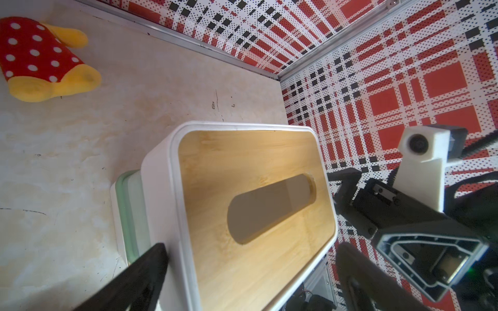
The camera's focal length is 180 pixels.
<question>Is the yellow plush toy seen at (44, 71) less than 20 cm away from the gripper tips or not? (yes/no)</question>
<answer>no</answer>
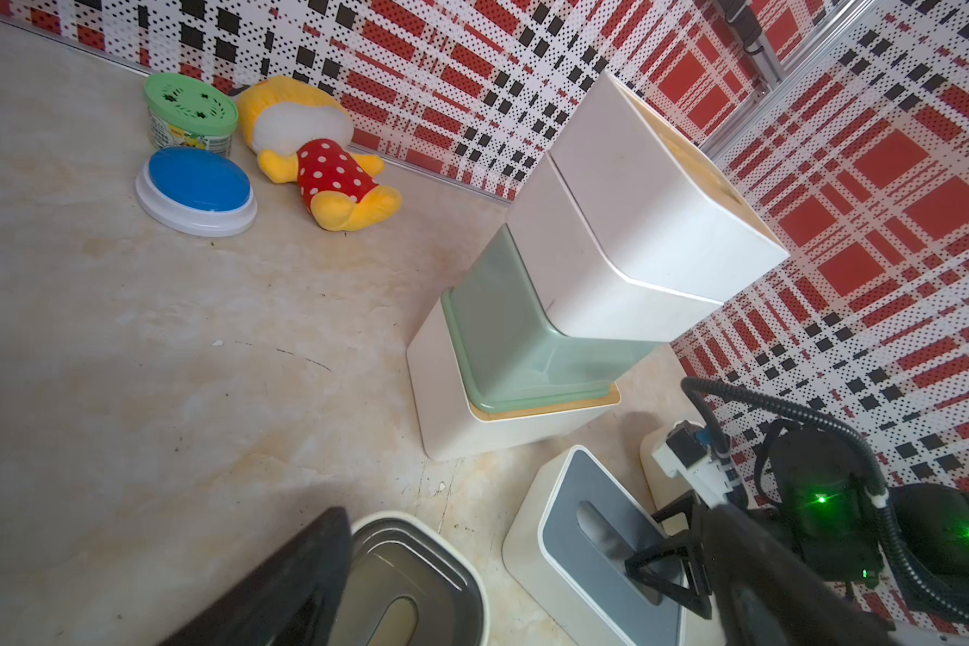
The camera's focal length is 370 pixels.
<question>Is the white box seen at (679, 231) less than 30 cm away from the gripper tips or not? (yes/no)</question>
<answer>yes</answer>
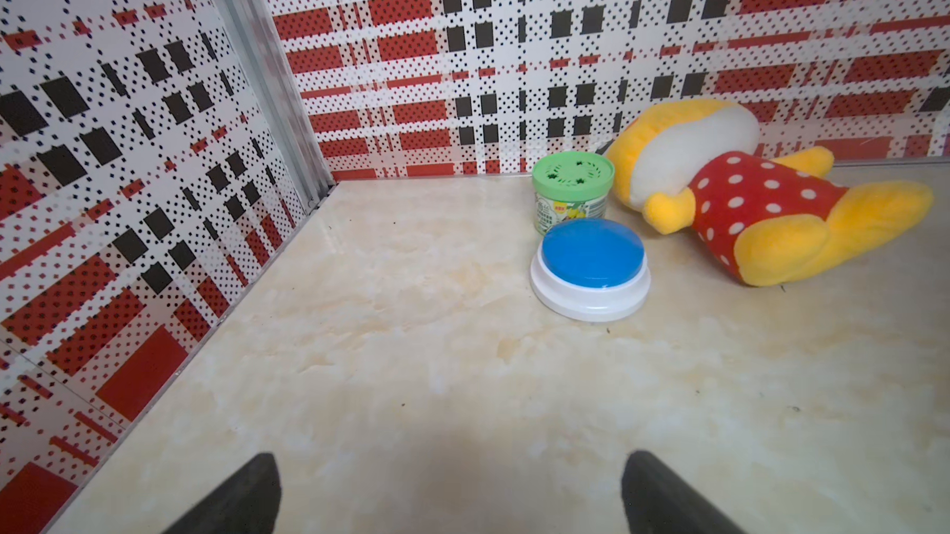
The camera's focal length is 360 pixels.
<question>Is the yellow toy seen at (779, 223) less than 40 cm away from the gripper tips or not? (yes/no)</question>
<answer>yes</answer>
